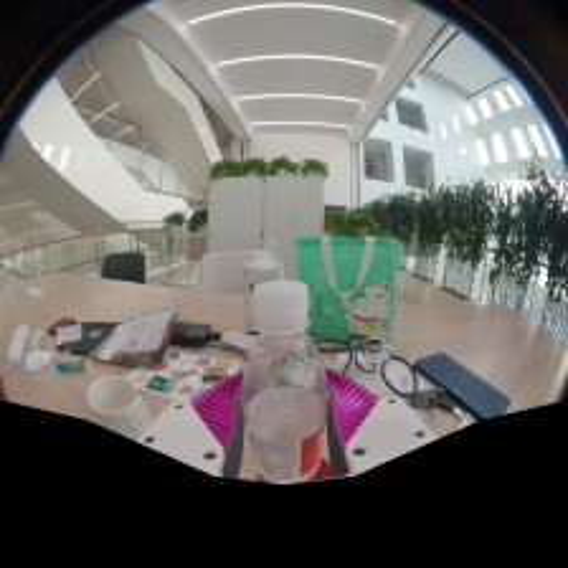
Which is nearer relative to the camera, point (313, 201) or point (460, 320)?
point (460, 320)

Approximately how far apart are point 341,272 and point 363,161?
24.439 feet

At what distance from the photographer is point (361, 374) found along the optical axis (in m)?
0.385

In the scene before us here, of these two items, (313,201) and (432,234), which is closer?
(313,201)

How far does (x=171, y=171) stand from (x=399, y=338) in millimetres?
6117

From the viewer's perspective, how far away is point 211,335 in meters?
0.489

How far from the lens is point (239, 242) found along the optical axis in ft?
9.308

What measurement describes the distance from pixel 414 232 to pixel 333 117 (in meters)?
5.078

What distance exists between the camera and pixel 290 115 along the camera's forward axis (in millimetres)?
5728

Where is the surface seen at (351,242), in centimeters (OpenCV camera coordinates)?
(14.3, -8.8, 46.1)

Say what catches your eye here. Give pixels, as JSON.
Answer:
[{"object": "table", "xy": [508, 356]}]

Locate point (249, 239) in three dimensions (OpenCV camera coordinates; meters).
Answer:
(-0.462, -0.559, 2.822)

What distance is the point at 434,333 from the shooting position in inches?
21.73

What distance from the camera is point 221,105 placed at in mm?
4416

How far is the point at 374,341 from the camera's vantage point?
43.4cm

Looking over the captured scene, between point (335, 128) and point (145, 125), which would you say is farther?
point (335, 128)

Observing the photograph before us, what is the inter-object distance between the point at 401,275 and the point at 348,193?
420.9cm

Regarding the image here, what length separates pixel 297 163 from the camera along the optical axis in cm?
267.4
